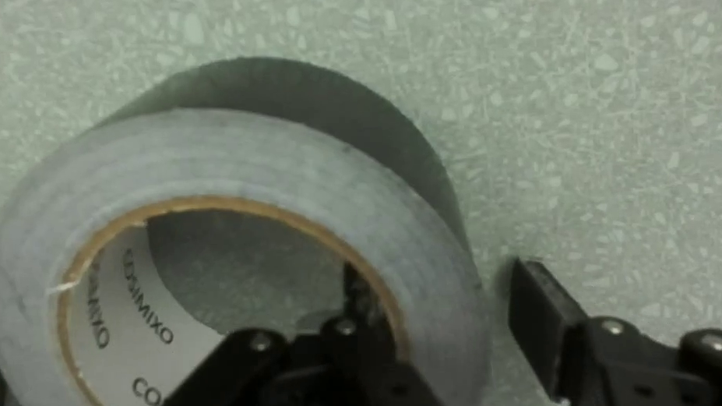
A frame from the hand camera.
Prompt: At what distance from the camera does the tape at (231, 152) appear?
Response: 0.105 m

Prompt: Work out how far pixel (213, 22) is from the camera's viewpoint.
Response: 0.146 m

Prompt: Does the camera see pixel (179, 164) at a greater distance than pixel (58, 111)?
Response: no

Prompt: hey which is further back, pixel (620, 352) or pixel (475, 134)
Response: pixel (475, 134)

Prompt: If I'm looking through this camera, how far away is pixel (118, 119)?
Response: 0.109 m

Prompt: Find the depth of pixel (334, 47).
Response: 0.148 m

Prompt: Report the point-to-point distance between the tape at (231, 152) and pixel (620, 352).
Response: 0.086 m

